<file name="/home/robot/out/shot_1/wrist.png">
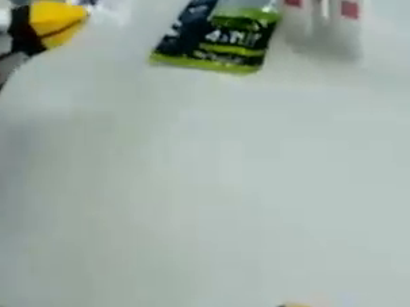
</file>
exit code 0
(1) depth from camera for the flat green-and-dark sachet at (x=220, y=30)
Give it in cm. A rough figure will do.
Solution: 27
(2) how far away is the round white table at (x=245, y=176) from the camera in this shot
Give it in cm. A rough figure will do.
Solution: 19
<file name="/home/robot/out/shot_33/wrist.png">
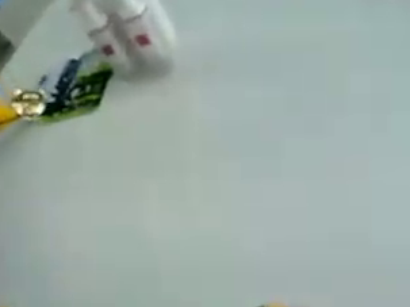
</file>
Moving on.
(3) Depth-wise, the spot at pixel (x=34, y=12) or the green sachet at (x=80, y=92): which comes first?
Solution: green sachet at (x=80, y=92)
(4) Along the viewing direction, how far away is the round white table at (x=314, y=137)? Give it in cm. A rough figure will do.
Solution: 23
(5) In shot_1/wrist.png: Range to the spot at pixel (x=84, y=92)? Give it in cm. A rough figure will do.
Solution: 28
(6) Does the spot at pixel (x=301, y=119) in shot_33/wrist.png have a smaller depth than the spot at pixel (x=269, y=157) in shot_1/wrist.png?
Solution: No.
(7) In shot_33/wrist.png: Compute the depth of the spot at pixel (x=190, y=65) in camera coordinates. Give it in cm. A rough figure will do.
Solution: 32
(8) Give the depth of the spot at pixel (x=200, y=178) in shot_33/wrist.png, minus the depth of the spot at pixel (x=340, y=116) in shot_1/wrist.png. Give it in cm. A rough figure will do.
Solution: 4
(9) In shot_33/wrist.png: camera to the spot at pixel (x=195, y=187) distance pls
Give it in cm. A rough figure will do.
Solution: 23
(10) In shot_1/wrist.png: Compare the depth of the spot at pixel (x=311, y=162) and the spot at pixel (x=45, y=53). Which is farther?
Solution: spot at pixel (x=45, y=53)
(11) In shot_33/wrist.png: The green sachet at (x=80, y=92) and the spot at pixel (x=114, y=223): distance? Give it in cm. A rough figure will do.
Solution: 22
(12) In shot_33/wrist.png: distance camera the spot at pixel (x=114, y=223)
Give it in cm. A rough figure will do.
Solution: 23
